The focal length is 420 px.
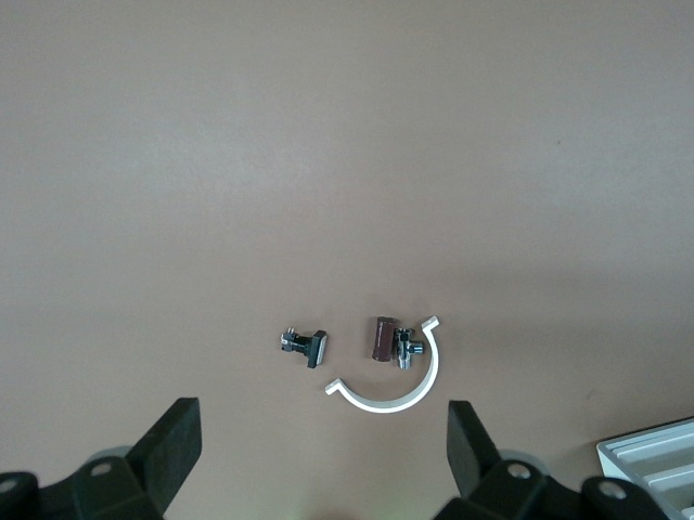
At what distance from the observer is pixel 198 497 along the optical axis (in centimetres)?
68.0

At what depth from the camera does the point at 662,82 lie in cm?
57.7

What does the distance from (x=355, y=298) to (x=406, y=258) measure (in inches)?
3.79

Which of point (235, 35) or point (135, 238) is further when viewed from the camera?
point (135, 238)

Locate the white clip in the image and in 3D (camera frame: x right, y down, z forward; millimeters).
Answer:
[414, 397], at (96, 197, 625)

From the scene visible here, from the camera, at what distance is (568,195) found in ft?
1.97

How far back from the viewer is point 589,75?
578 millimetres

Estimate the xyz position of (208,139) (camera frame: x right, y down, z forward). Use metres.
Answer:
(-0.204, -0.181, 0.602)

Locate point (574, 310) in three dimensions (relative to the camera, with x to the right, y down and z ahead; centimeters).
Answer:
(33.3, 6.8, 62.3)

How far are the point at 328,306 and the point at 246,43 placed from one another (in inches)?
15.38

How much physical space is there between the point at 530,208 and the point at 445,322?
0.678 feet

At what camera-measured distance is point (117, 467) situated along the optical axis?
0.10 meters

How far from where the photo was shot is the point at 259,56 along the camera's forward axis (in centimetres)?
58.6

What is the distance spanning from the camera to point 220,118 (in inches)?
23.55

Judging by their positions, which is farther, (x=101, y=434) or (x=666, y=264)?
(x=101, y=434)

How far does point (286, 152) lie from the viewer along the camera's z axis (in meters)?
0.60

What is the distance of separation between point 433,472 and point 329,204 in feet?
1.48

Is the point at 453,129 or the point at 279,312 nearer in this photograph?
the point at 453,129
